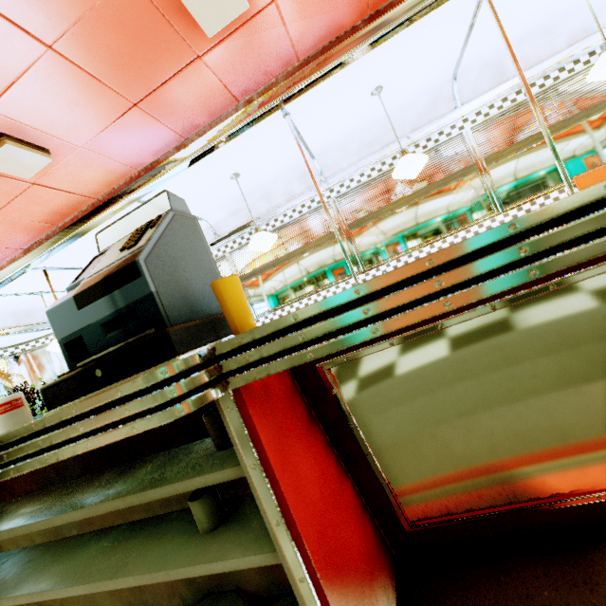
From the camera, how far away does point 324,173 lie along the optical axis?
15.1 ft

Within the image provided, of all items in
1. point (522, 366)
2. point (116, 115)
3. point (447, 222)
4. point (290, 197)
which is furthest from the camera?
point (290, 197)

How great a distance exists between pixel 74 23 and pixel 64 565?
2.71m

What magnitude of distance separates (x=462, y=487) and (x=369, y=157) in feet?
14.3

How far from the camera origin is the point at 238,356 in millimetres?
642

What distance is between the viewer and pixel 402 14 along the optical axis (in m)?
2.50

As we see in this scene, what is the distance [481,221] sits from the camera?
4.20 metres

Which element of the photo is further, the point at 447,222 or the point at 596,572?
the point at 447,222

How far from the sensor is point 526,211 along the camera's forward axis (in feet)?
13.3

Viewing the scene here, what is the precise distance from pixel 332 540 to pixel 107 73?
3026mm

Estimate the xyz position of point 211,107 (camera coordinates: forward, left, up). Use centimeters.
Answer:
(287, 87, 185)

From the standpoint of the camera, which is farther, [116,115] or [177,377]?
[116,115]

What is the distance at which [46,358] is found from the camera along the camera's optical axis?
6380mm

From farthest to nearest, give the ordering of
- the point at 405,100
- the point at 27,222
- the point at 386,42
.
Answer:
the point at 405,100 → the point at 27,222 → the point at 386,42

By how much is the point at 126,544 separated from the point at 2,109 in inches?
111

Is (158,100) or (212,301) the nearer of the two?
(212,301)

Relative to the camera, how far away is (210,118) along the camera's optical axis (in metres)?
2.99

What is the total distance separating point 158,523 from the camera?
1.04 m

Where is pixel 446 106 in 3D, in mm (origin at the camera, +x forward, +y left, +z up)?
(4094, -1928, 2643)

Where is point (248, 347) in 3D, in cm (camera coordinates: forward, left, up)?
(64, 11, -9)

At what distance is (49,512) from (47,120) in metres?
2.73

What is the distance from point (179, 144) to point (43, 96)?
1.19 metres

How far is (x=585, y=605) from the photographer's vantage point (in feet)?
2.60
